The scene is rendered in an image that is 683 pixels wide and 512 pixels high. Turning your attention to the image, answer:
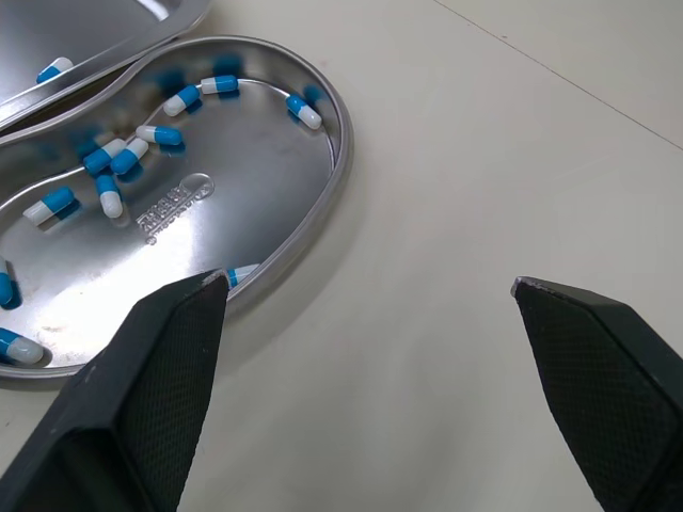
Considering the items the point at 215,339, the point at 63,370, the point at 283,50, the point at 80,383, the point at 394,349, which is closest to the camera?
the point at 80,383

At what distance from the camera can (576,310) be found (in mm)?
76

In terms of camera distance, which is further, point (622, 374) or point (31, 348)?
point (31, 348)

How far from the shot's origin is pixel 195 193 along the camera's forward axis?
0.606 ft

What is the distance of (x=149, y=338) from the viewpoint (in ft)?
0.210

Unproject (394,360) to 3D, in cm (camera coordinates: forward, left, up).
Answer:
(15.8, -1.9, -3.9)

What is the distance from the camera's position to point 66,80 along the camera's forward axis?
6.96 inches

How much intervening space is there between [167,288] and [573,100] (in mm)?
259

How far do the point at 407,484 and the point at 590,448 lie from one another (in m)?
0.079

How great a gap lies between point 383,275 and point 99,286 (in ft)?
0.371

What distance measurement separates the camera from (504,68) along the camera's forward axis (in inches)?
9.99

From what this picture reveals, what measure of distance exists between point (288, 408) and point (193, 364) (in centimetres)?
7.9

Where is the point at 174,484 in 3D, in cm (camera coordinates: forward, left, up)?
(6.7, 2.7, -3.7)

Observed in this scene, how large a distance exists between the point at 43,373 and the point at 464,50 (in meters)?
0.269

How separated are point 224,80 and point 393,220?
110 millimetres

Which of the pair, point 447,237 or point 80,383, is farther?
point 447,237

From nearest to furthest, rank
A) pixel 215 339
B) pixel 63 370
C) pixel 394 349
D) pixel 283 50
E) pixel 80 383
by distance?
pixel 80 383, pixel 215 339, pixel 63 370, pixel 394 349, pixel 283 50

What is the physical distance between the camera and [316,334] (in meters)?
0.161

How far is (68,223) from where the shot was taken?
17.2 cm

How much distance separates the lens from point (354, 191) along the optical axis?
0.193 m

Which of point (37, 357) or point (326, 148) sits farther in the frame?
point (326, 148)

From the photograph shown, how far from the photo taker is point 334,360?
157 millimetres

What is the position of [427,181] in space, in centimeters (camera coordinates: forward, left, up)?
(19.9, -4.0, 3.6)
